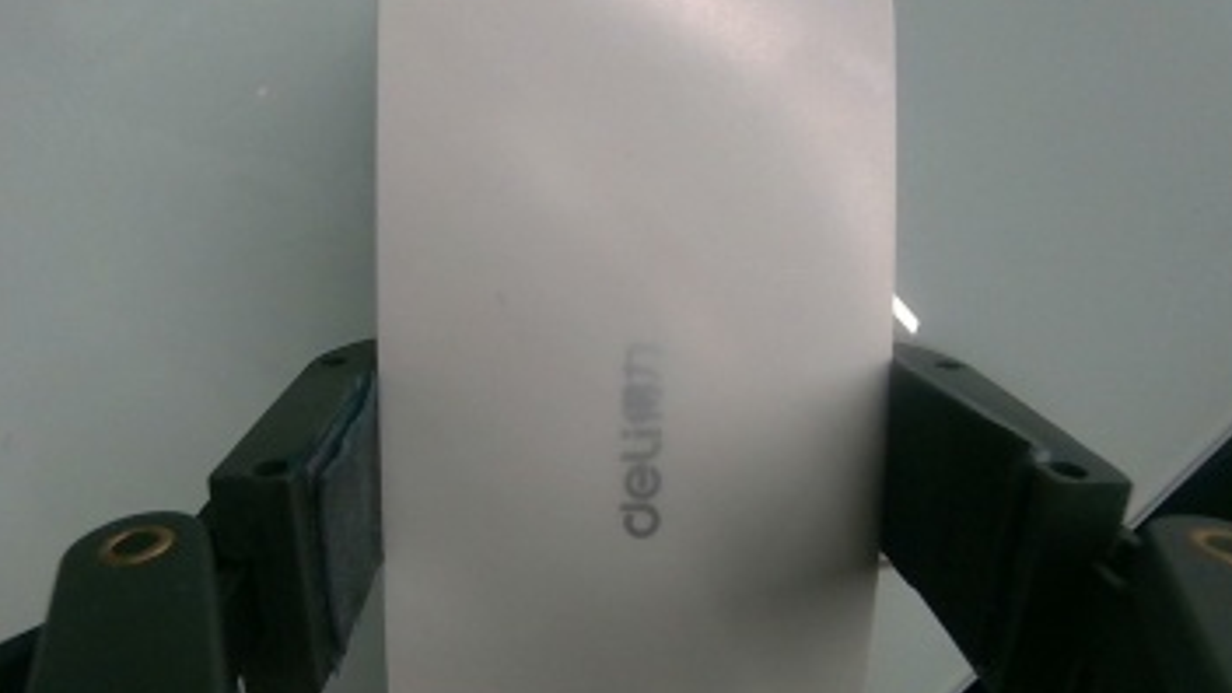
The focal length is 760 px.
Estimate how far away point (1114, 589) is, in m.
0.066
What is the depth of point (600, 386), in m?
0.089
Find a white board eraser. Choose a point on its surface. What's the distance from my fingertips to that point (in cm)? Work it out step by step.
Where the fingertips would meet: pixel (629, 414), depth ≈ 11.2 cm
White board eraser: pixel (638, 96), depth ≈ 8.7 cm
Forward = object depth − fingertip depth = 8.7 − 11.2 = -2.5 cm
Right of the fingertips ≈ -0.1 cm
Down from the fingertips ≈ -3.8 cm
Straight-line distance = √(forward² + right² + down²) = √((-2.5)² + (-0.1)² + (-3.8)²) = 4.5 cm
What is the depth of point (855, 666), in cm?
9.4
